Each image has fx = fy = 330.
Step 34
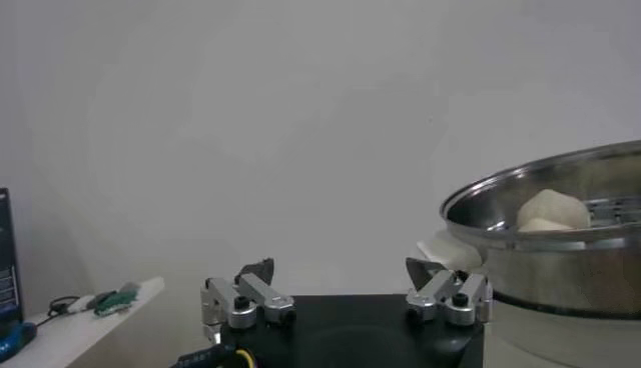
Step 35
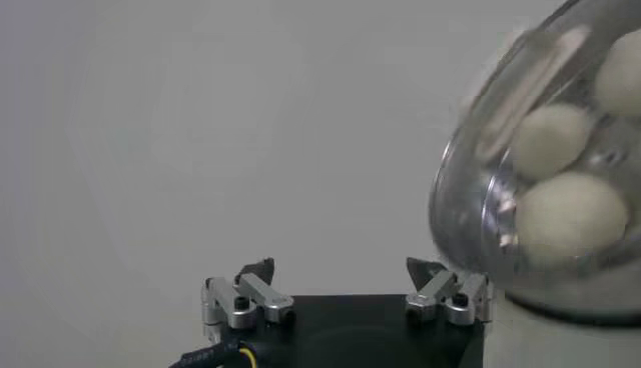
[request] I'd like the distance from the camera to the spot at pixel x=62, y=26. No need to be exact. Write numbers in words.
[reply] fifty-six centimetres
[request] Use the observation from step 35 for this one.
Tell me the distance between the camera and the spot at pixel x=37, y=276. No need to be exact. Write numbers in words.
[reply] sixty-four centimetres
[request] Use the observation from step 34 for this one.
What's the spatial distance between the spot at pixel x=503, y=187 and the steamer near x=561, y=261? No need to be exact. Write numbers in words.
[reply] twenty-four centimetres
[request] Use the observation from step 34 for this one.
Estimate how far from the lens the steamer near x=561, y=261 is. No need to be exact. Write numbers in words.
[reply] twenty-six centimetres
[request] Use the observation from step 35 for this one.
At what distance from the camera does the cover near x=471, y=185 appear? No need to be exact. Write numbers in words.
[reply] thirty-nine centimetres
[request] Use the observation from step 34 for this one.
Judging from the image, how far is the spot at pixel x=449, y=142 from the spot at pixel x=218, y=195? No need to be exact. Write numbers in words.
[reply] forty-eight centimetres
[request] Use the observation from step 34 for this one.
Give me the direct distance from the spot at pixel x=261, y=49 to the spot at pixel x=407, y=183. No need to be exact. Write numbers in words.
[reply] thirty-nine centimetres
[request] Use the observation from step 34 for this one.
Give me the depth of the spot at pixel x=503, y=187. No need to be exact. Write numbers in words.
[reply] forty-eight centimetres
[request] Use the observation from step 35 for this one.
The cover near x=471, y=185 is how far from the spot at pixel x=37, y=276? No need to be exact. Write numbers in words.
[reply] eighty centimetres
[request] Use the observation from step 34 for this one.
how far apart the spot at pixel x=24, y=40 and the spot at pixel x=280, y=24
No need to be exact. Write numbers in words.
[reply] fifty-two centimetres
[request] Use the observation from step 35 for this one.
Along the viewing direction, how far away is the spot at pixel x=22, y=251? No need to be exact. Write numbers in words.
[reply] sixty-three centimetres
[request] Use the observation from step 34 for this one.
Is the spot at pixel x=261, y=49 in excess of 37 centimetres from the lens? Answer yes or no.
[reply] yes
